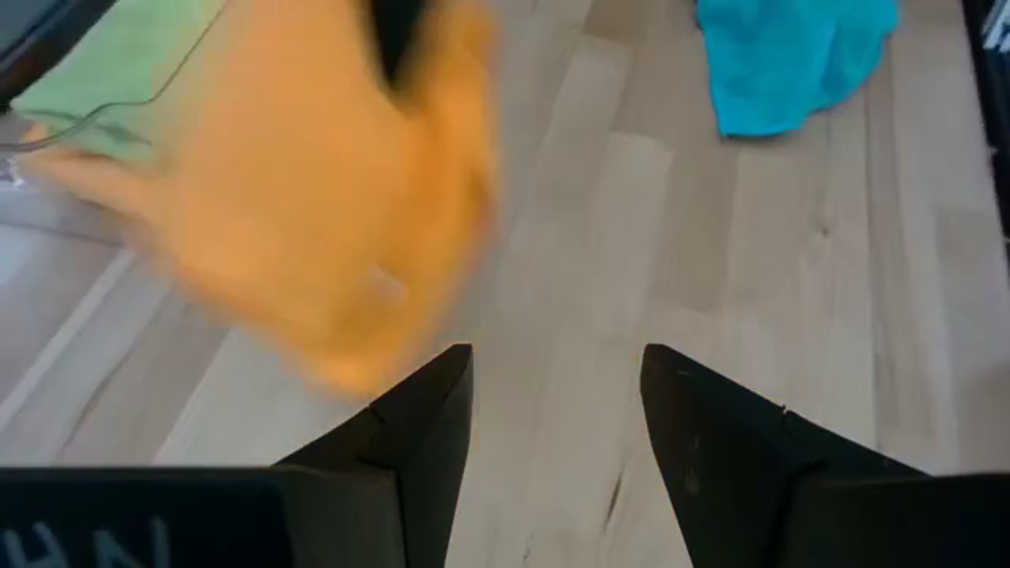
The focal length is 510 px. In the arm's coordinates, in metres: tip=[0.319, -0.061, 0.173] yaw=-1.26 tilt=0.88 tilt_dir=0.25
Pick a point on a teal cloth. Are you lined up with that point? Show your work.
Teal cloth: at (794, 48)
Where the gripper would land if it went straight down: (504, 502)
Offset right in the picture ≈ 0.220 m
Offset up in the picture ≈ 0.325 m
Picture right, in the arm's axes = (cos(yaw), sin(yaw)) = (cos(-1.26), sin(-1.26)) = (0.306, -0.952)
Picture up, in the arm's axes = (-sin(yaw), cos(yaw)) = (0.952, 0.306)
Move = offset right × picture right + offset up × picture up = 0.220 × (0.306, -0.952) + 0.325 × (0.952, 0.306) = (0.377, -0.110) m
Goal = tip + move = (0.319, -0.061) + (0.377, -0.110) = (0.696, -0.171) m
Length of the move = √(0.377² + (-0.110)²) = 0.393 m
Lined up (within 0.02 m)? 0.393 ≥ 0.02, so no
